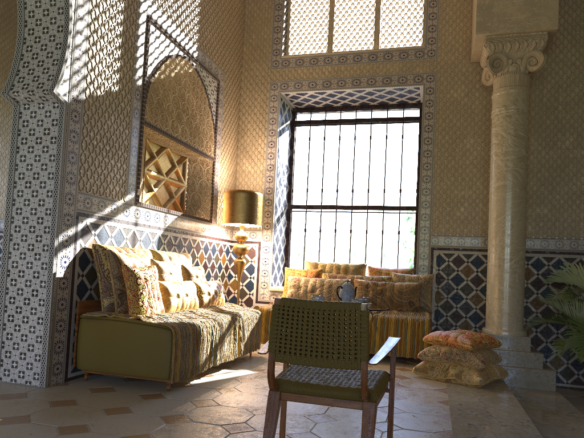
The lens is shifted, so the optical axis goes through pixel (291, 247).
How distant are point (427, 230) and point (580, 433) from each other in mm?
4567

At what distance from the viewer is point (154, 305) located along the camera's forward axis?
5970 mm

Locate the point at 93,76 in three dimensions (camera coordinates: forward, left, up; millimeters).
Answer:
(6010, 2365, 2029)

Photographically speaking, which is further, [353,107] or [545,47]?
[353,107]

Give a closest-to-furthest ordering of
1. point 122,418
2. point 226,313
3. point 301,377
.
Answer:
point 301,377
point 122,418
point 226,313

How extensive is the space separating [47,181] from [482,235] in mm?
7022

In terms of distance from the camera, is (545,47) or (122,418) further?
(545,47)

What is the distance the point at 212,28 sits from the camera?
9.07m

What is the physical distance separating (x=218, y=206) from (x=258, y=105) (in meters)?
2.38

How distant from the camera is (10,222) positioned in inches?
222

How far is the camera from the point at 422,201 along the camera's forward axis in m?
9.33

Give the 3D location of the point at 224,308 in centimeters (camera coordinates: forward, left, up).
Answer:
(765, 102, -92)

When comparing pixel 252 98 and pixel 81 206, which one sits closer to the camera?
pixel 81 206

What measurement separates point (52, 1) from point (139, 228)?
2908 millimetres

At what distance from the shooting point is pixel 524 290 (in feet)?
28.8

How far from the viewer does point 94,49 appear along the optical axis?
6011mm

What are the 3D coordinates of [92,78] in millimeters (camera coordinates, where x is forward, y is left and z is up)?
(5976, 2365, 1997)

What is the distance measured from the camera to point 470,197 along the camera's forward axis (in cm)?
911

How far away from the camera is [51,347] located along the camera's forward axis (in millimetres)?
5497

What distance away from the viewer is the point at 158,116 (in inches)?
292

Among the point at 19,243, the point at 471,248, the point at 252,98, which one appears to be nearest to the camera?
the point at 19,243

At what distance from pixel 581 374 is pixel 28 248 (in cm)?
855

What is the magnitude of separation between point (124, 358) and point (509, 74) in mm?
7208
